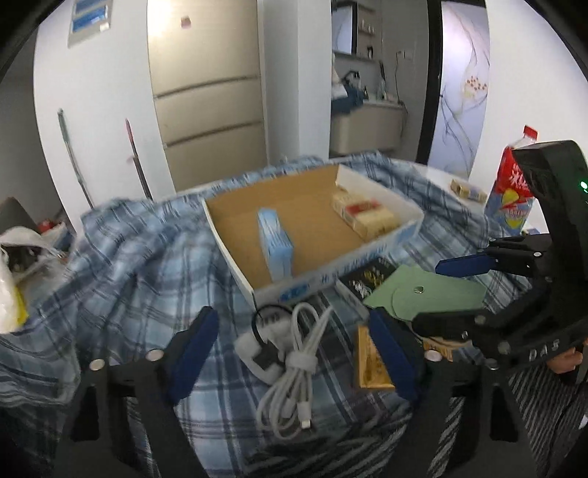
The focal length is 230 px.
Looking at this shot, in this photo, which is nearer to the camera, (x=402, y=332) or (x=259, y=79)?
(x=402, y=332)

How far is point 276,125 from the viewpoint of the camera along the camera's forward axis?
4.757 feet

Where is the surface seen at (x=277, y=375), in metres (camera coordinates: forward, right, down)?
(0.151, -0.013, 0.096)

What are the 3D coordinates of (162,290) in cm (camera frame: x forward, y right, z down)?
(22.6, -15.1, 4.9)

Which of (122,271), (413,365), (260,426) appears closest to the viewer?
(413,365)

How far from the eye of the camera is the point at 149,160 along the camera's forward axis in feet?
4.002

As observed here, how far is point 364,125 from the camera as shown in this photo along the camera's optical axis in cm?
141.6

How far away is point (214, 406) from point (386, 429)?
127 millimetres

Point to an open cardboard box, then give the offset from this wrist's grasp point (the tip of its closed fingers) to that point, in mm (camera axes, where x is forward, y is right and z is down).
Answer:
(382,239), offset (96, 94, -44)

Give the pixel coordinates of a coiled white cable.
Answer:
(294, 368)

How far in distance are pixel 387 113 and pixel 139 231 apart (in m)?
1.821

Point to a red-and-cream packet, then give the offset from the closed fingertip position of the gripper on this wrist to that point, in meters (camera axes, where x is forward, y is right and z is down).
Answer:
[364, 215], offset (0.156, 0.093, -0.078)

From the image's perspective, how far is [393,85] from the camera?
1.596 metres

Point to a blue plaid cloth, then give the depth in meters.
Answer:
(140, 265), 0.228 meters

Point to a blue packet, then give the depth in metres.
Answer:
(274, 239), 0.214 metres

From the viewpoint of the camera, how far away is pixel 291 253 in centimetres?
21.1

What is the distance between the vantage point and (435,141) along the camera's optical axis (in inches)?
62.31

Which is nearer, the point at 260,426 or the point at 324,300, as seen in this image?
the point at 260,426

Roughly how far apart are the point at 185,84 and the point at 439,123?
6.361 feet

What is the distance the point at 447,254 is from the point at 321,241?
0.592ft

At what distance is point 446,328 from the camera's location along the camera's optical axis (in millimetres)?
108

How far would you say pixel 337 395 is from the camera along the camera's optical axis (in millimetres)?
144
